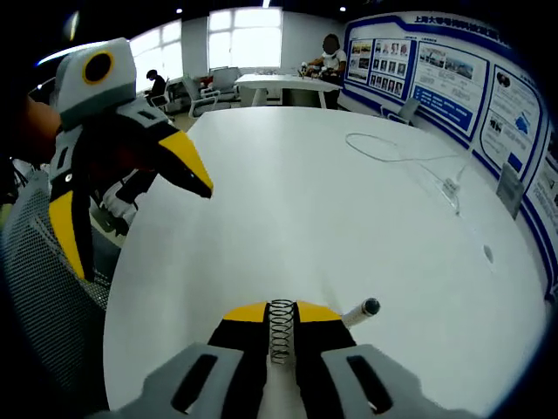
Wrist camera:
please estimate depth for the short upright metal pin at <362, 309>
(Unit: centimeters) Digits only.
9.3

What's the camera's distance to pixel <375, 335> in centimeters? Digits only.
12.3

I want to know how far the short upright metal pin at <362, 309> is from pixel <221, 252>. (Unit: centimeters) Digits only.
13.9

